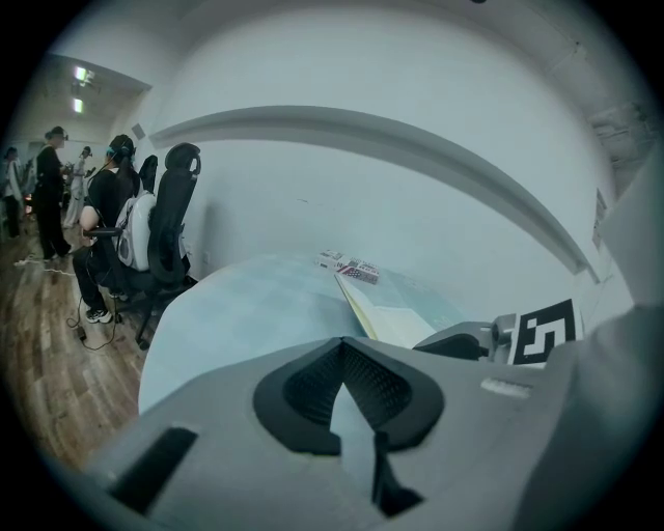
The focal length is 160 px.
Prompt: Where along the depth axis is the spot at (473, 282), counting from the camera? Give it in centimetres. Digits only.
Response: 78.7

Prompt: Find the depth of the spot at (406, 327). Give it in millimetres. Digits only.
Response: 332

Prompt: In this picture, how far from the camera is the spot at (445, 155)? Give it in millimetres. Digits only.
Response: 650

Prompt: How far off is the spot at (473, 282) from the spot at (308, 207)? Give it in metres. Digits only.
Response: 1.113

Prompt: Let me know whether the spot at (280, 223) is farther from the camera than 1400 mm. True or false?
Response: false

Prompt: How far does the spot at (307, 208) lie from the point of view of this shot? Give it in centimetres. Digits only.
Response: 86.4

